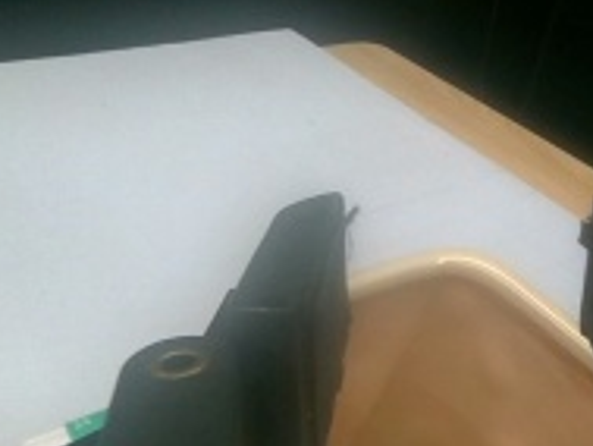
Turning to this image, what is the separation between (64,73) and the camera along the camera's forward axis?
520mm

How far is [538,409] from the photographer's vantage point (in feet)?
0.57

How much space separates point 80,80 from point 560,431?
43.5 cm

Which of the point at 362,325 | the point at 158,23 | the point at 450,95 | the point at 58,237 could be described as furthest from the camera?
the point at 158,23

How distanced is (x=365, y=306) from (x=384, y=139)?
0.31 metres

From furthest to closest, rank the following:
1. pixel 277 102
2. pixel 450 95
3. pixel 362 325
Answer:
pixel 450 95 > pixel 277 102 > pixel 362 325

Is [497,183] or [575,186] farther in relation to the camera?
[575,186]

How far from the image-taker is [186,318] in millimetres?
315

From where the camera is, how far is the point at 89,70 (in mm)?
526

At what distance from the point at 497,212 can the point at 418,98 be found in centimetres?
19.6

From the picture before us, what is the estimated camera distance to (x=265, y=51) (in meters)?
0.59

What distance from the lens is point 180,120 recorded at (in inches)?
18.61

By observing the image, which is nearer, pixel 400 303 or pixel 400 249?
pixel 400 303

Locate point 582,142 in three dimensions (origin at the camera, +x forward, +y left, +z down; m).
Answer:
(1.580, -0.696, -0.197)

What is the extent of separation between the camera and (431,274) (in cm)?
17.9

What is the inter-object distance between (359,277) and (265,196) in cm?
23.3

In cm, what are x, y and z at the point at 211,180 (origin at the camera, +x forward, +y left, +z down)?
(41.3, 4.7, -2.5)

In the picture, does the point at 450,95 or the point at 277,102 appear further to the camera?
the point at 450,95

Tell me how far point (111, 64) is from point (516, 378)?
0.44 m

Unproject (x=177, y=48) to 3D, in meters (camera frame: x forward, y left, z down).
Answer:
(0.575, 0.093, -0.140)

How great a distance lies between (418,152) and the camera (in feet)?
1.51

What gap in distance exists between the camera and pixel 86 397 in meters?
0.28

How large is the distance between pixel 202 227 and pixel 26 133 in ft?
0.47
